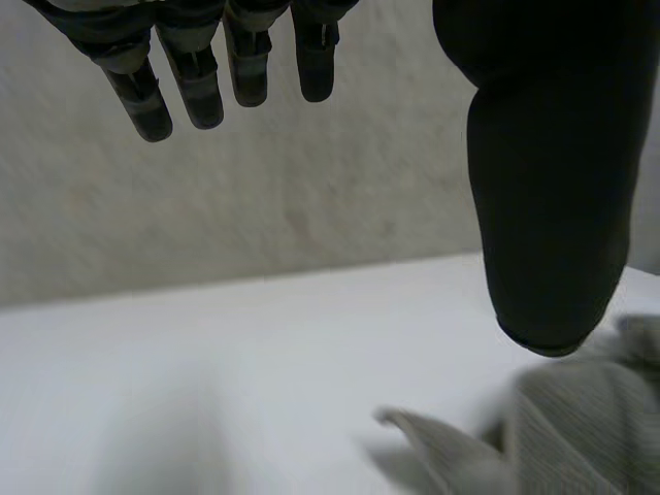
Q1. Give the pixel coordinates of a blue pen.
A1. I don't see a blue pen.

Q2. Seen from the camera, which is farther off, point (46, 273) or point (68, 383)? Answer in a sentence.
A2. Between point (46, 273) and point (68, 383), the object deeper in the scene is point (46, 273).

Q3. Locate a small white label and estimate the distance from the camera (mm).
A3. I don't see a small white label.

Q4. the depth at the towel (mm)? Tell me briefly.
A4. From the lens, the towel is about 303 millimetres away.

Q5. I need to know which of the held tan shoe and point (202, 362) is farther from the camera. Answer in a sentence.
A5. I can't tell, because I don't see any held tan shoe.

